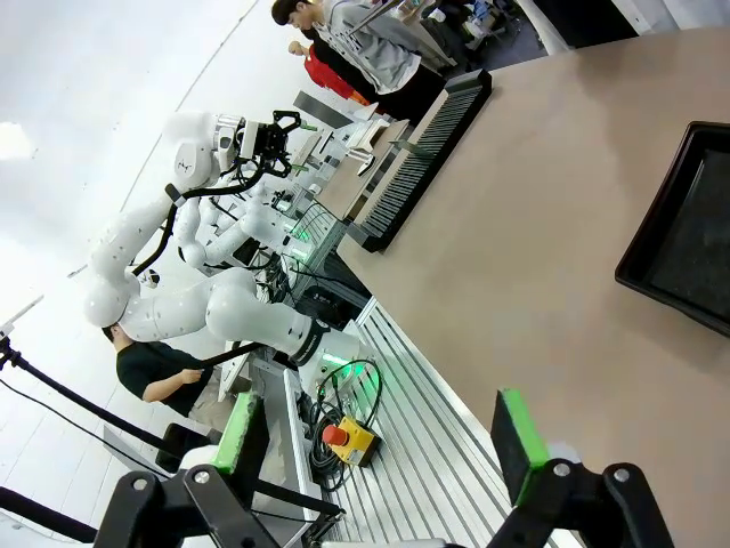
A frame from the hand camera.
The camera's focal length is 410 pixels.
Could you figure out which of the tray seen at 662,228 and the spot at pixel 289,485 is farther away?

The spot at pixel 289,485.

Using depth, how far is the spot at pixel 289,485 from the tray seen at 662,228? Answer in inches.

36.1 inches.

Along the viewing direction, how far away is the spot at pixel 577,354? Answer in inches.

13.9 inches.

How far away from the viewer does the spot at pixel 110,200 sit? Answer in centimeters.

463.7 centimeters.

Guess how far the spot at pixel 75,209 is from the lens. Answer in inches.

176.5 inches.

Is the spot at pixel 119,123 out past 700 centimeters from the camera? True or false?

False.

